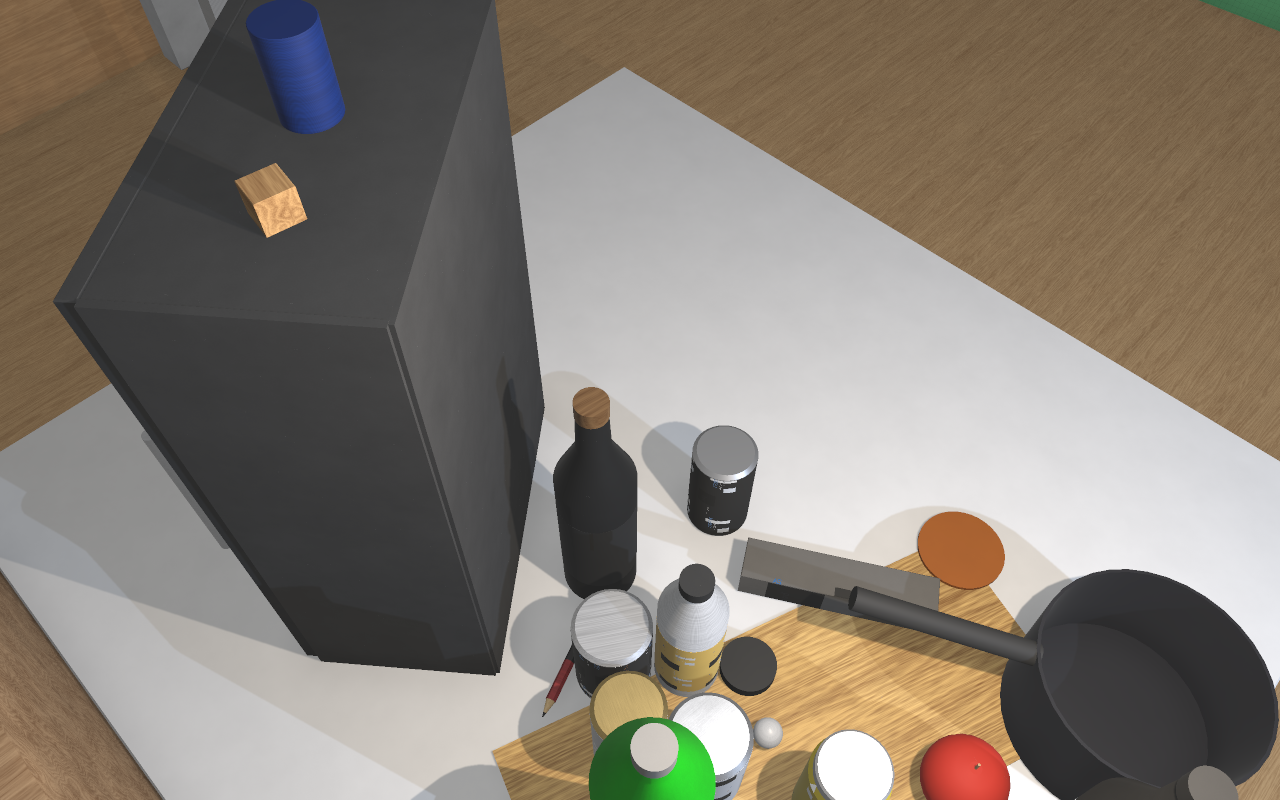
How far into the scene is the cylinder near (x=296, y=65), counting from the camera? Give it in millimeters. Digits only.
582

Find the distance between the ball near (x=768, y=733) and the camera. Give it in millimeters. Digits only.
895

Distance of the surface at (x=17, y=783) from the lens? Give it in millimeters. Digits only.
593

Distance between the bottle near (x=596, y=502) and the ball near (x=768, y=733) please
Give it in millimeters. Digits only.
273

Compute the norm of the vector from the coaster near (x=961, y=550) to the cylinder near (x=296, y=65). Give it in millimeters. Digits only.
795

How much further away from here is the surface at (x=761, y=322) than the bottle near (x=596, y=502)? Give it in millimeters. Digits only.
381

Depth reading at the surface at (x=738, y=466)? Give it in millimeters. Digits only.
956

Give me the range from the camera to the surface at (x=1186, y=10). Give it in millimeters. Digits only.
2764

